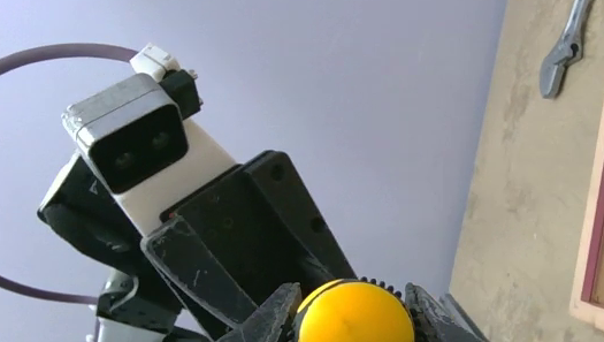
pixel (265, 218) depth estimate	241 mm.
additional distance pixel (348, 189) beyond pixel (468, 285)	131 mm.
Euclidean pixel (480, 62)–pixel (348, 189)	296 mm.
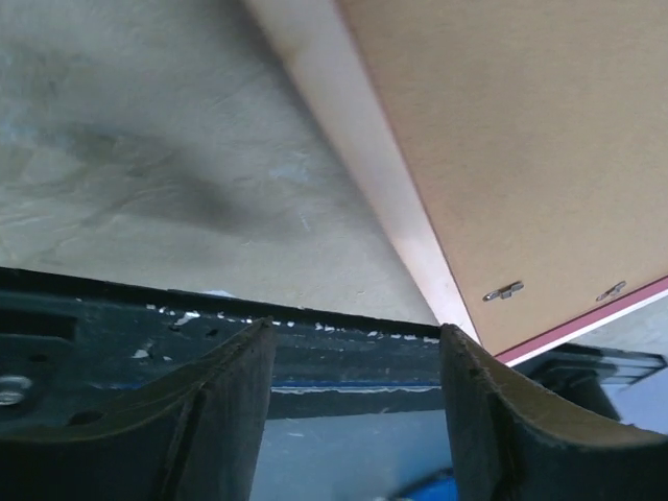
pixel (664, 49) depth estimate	130 mm.
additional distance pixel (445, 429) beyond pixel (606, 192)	334 mm.
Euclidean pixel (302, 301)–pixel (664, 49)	165 mm.
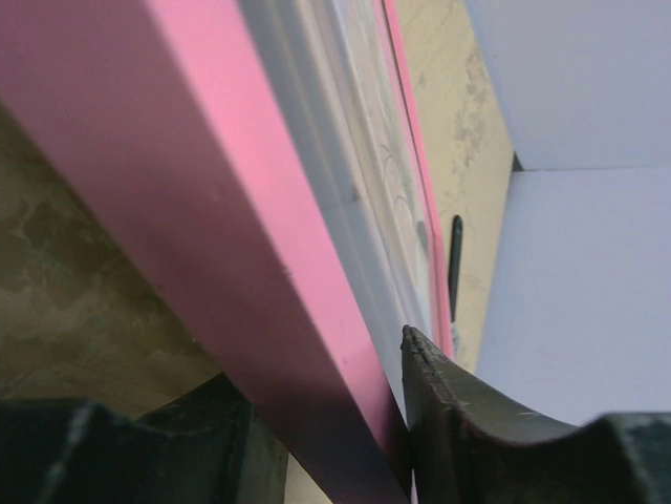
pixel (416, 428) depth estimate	108 mm.
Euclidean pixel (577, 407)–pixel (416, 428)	616 mm.
